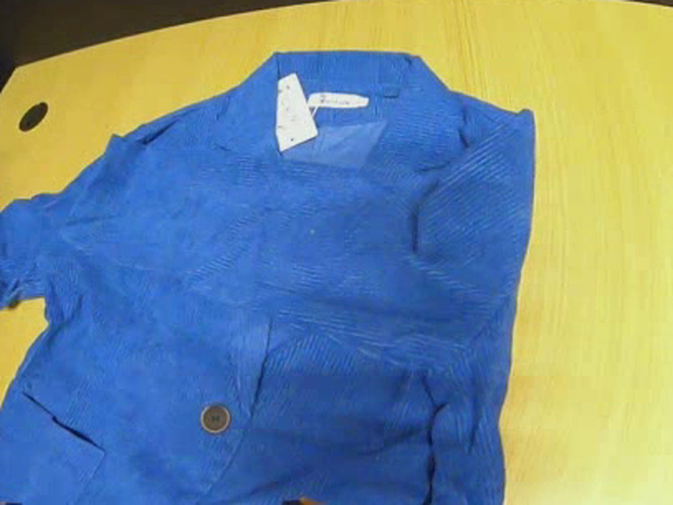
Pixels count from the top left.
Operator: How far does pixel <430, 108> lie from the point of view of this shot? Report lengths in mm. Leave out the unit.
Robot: 422
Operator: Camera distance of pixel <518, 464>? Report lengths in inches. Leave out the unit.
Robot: 11.8
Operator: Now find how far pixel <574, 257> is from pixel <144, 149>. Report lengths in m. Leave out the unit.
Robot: 0.406
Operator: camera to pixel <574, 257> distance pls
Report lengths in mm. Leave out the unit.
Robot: 355
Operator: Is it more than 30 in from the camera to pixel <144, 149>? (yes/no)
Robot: No
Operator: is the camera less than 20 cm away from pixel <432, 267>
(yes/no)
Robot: No
